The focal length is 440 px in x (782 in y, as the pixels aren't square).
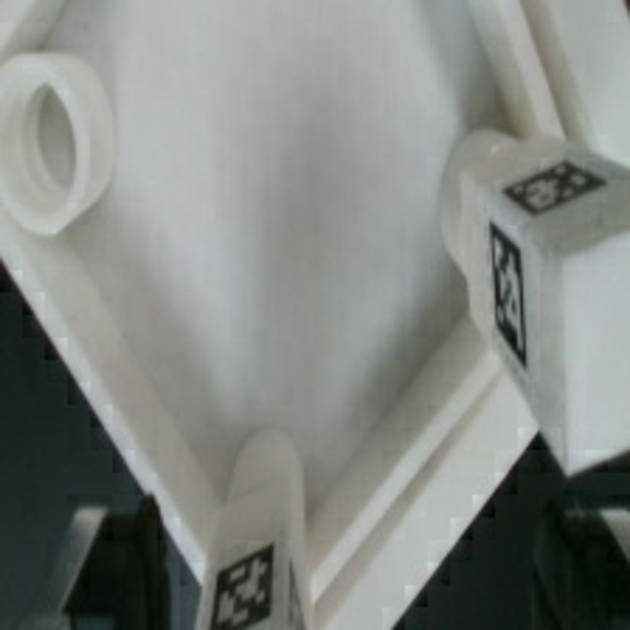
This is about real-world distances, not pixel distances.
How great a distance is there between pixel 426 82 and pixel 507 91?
0.097ft

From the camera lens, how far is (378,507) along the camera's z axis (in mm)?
175

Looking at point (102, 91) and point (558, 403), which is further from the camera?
point (102, 91)

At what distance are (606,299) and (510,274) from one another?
0.028 metres

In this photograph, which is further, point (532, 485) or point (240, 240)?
point (532, 485)

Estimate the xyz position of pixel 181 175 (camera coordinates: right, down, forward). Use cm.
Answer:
(-5.4, -2.9, 17.3)

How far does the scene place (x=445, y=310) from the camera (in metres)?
0.186

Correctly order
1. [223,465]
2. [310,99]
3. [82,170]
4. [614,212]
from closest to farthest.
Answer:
[614,212] → [82,170] → [310,99] → [223,465]

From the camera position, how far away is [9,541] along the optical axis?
20.1 centimetres

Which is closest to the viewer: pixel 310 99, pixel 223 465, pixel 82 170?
pixel 82 170

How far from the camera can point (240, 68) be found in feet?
0.550

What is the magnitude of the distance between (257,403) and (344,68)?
0.281 ft

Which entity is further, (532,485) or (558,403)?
(532,485)

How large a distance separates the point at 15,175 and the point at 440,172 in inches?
6.08

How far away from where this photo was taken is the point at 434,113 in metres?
0.174

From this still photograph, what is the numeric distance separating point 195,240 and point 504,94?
0.124m

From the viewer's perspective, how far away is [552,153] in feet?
0.448

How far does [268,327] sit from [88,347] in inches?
2.64

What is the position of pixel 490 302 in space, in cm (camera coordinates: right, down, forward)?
(5.4, -0.1, 14.0)

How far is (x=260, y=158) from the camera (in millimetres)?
174

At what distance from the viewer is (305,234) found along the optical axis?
0.179 metres

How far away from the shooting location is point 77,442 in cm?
19.4

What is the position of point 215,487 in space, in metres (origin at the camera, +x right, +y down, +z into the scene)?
(-0.046, 0.044, 0.197)
